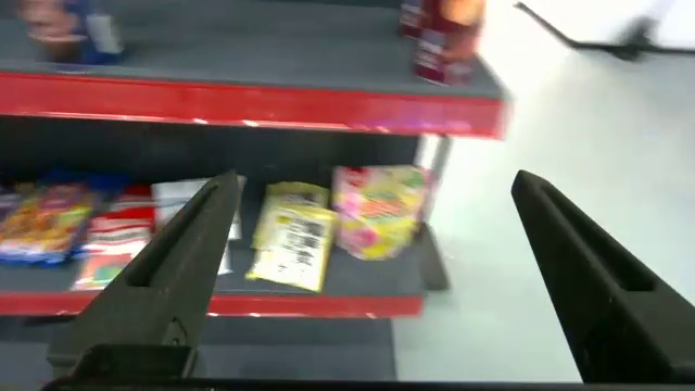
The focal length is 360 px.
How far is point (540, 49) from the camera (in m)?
2.81
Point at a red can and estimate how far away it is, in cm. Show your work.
Location: (452, 17)
Edge pixels: (420, 34), (476, 44)
Apparent size = sqrt((476 - 420)^2 + (44 - 34)^2) = 57 px
True size ≈ 5.7 cm
Depth = focal length * true size / apparent size = 360 * 5.7 / 57 = 36.0 cm
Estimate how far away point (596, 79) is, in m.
2.54
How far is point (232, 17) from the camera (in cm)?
50.4
